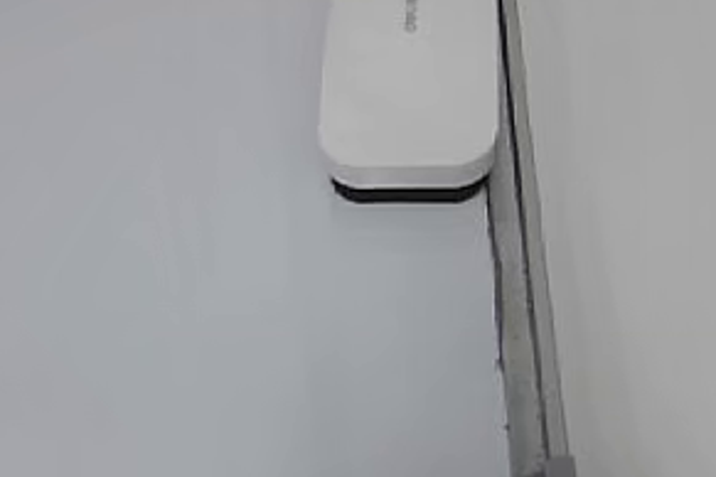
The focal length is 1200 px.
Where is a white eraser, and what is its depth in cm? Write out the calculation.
Location: (407, 116)
Opposite edges: (326, 60), (498, 60)
Size in pixels = 498 - 326 = 172 px
Actual size ≈ 6.2 cm
Depth = focal length * actual size / size in pixels = 1200 * 6.2 / 172 = 43.3 cm
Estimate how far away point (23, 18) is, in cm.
49.6
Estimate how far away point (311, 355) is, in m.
0.388
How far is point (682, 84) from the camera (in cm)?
44.4
